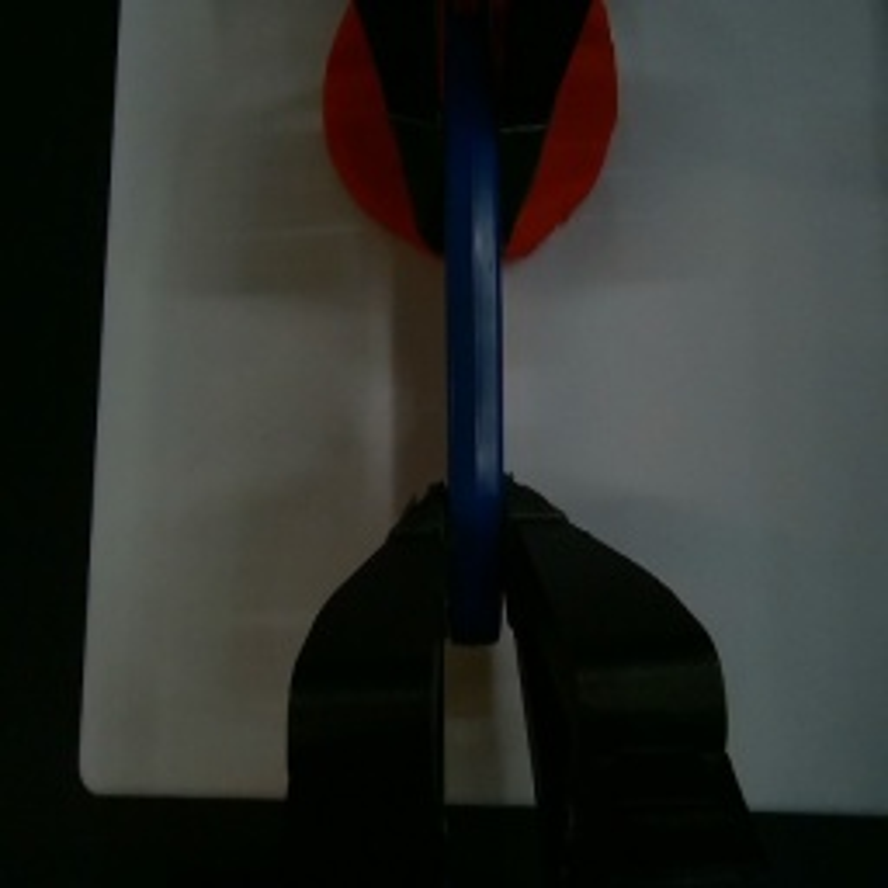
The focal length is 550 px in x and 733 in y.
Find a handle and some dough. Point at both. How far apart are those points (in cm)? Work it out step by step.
Handle: at (473, 313), depth: about 12.4 cm
Dough: at (577, 126), depth: about 16.8 cm
Gap across the image: about 6.2 cm
Depth gap = 16.8 - 12.4 = 4.4 cm
Distance = sqrt(gap across the image^2 + depth gap^2) = sqrt(6.2^2 + 4.4^2) = 7.6 cm
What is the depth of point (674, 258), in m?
0.171
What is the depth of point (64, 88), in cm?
19.3
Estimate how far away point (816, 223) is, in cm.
16.9
